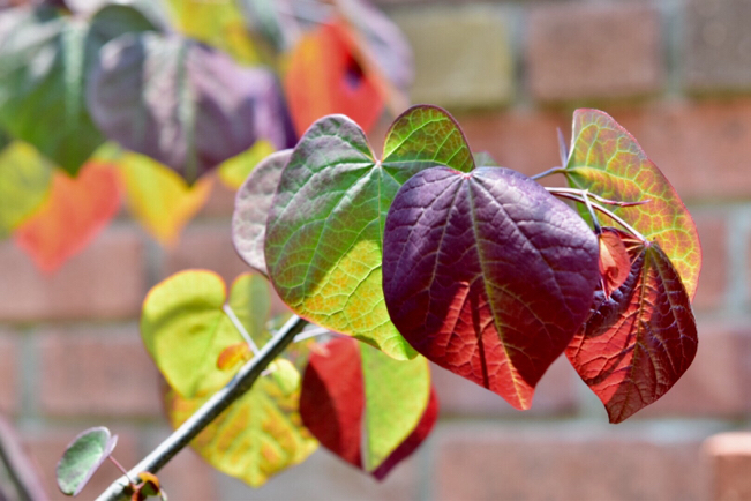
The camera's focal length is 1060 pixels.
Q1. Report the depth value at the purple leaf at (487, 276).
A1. About 12.5 inches.

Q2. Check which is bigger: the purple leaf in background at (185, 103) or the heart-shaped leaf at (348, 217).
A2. The purple leaf in background.

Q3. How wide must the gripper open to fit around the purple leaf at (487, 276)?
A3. About 2.7 inches.

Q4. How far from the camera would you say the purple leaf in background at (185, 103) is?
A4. About 19.5 inches.

